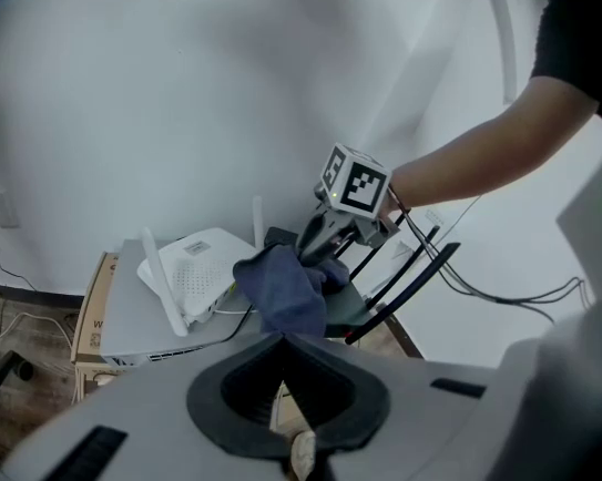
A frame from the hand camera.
### Say the depth of the grey box at column 133, row 311. Give it in m. Digits only.
0.140

### How far is the grey box at column 133, row 311 from the black router at column 371, row 300? Give it in m. Digits only.
0.385

### Need to know if the black router at column 371, row 300 is further from the camera than the point at column 375, row 223.
Yep

### Camera-to-point at column 324, row 152 range? Give it in m. Digits only.
0.366

### Could you check which is nearer to the camera, the point at column 257, row 340 or the point at column 244, row 118?
point at column 257, row 340

### How far from the camera would you say the point at column 282, row 124 is? Give it in m. Digits only.
0.290

### Please estimate how far the point at column 375, row 223 lies from the point at column 205, row 177. Give it in m. Digits only.
0.310

